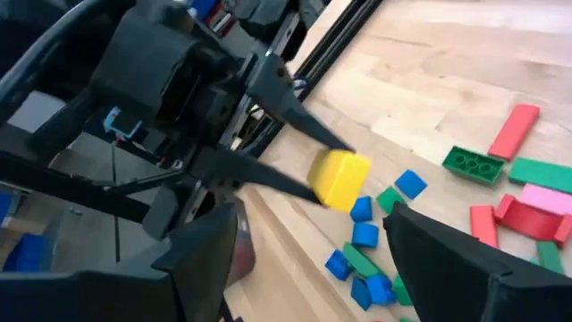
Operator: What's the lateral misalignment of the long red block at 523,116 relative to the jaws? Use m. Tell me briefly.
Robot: Looks like 0.283 meters right.
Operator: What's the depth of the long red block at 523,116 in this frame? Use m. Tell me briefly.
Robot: I'd say 0.357 meters.
